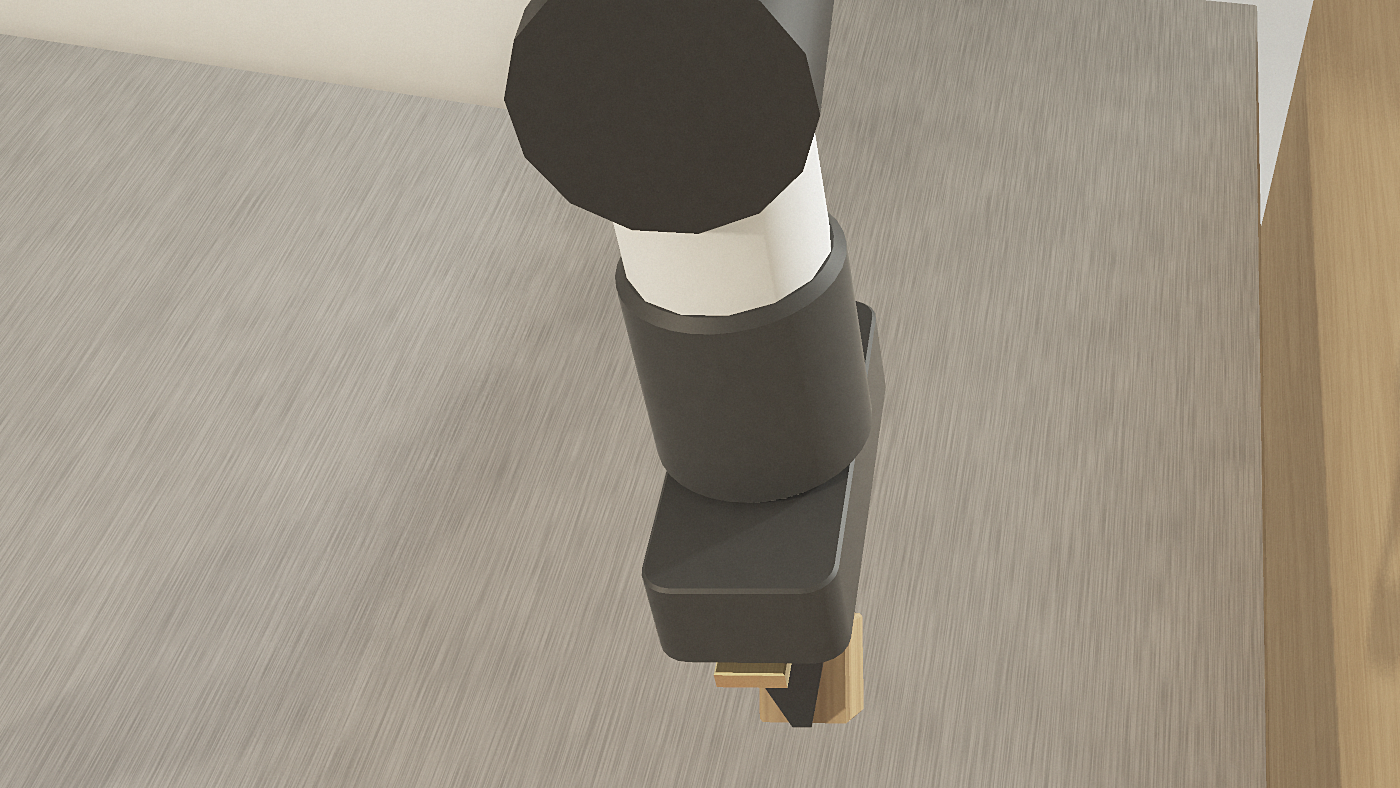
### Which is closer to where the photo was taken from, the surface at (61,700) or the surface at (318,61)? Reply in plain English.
That's the surface at (318,61).

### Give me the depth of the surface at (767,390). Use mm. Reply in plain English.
About 501 millimeters from the camera.

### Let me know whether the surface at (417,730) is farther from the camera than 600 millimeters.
yes

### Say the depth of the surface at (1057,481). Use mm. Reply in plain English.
1000 millimeters or so.

